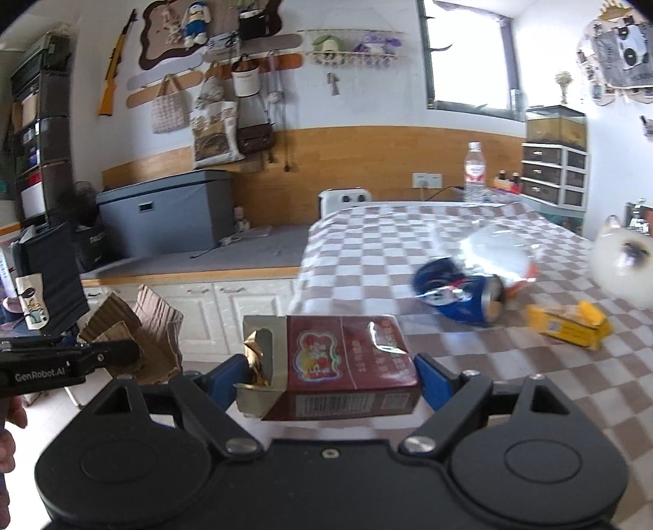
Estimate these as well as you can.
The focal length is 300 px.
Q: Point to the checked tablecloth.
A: x=388, y=245
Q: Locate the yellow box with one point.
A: x=569, y=324
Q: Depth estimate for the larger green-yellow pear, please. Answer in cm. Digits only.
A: Larger green-yellow pear not found.
